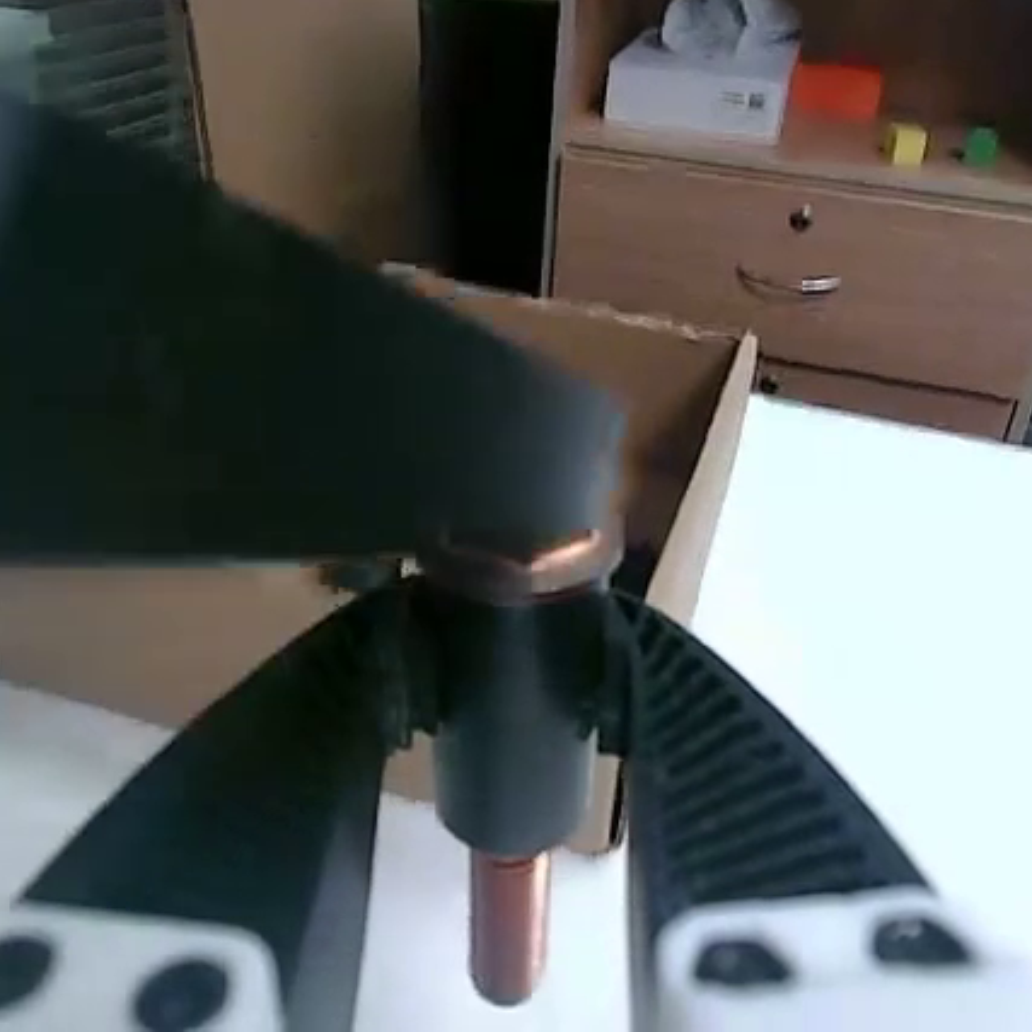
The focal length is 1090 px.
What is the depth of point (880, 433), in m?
0.378
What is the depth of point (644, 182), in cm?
108.5
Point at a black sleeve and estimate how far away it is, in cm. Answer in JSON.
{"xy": [513, 745], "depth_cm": 12.3}
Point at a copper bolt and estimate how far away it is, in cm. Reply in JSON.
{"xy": [511, 936], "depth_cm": 14.1}
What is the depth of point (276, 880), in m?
0.084
